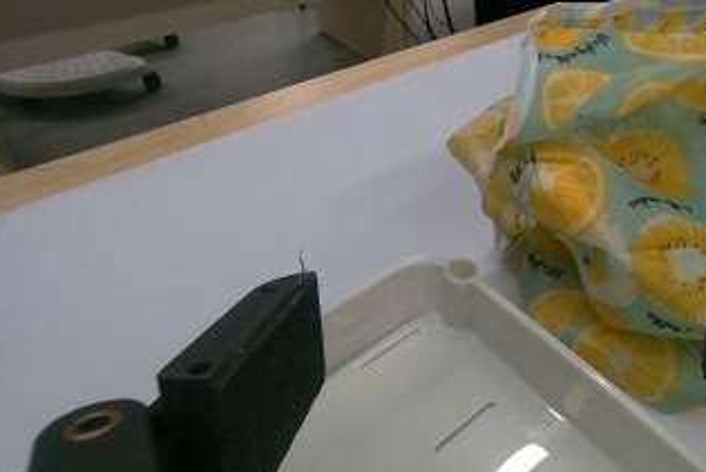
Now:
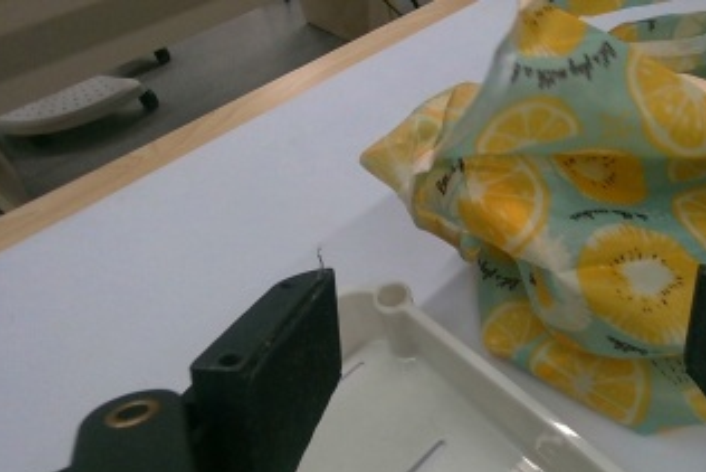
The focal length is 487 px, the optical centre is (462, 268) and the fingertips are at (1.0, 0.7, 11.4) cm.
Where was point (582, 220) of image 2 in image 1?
[638, 208]
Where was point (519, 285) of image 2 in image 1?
[568, 273]
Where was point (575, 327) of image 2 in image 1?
[620, 303]
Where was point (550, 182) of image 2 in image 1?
[610, 174]
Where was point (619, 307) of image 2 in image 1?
[663, 288]
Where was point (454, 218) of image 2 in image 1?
[524, 204]
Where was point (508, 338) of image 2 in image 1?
[553, 320]
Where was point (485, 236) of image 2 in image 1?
[551, 220]
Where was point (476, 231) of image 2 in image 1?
[544, 216]
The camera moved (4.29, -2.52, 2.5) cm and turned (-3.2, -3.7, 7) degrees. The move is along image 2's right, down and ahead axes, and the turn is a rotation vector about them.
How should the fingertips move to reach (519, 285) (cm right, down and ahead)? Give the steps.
Same point in image 1: (568, 273)
Lens distortion: small
With the camera's turn undone = (568, 273) rotated by (3.2, 3.7, -7) degrees = (600, 231)
Disparity in x = 600 − 519 = 81 px
Pixels from centre = 600 − 462 = 138 px
Depth = (focal length × move right − pixels from centre × move ahead) ÷ disparity = (487 × 4.29 − 138 × 2.5) ÷ 81 = (2089.23 − 345) ÷ 81 = 1744.23 ÷ 81 = 21.5 cm
Right of the camera = (x − centre x) × depth ÷ focal length = (519 − 462) × 21.5 ÷ 487 = 2.5 cm
Down from the camera = (y − centre y) × depth ÷ focal length = (285 − 268) × 21.5 ÷ 487 = 0.8 cm
Offset = (right, down, depth) − fingertips = (2.5, 0.8, 21.5) − (1.0, 0.7, 11.4) = (1.5, 0.1, 10.1) cm
Would the fingertips close on that exact spot? no
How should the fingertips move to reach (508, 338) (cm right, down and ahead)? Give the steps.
Same point in image 1: (553, 320)
Lens distortion: small
With the camera's turn undone = (553, 320) rotated by (3.2, 3.7, -7) degrees = (590, 280)
Disparity in x = 590 − 508 = 82 px
Pixels from centre = 590 − 462 = 128 px
Depth = (focal length × move right − pixels from centre × move ahead) ÷ disparity = (487 × 4.29 − 128 × 2.5) ÷ 82 = (2089.23 − 320) ÷ 82 = 1769.23 ÷ 82 = 21.6 cm
Right of the camera = (x − centre x) × depth ÷ focal length = (508 − 462) × 21.6 ÷ 487 = 2.0 cm
Down from the camera = (y − centre y) × depth ÷ focal length = (338 − 268) × 21.6 ÷ 487 = 3.1 cm
Offset = (right, down, depth) − fingertips = (2.0, 3.1, 21.6) − (1.0, 0.7, 11.4) = (1.0, 2.4, 10.2) cm
Would the fingertips close on that exact spot? no
